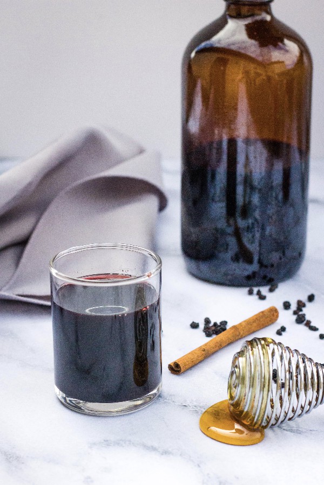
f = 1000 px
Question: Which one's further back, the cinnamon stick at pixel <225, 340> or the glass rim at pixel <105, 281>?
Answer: cinnamon stick

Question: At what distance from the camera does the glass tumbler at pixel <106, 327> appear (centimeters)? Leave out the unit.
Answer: 51.3

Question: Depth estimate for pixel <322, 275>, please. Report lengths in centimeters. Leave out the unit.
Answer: 69.6

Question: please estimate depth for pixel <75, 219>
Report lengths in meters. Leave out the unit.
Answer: 0.712

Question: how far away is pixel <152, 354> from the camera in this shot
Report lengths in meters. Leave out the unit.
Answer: 0.532

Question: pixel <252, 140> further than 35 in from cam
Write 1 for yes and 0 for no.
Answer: 0

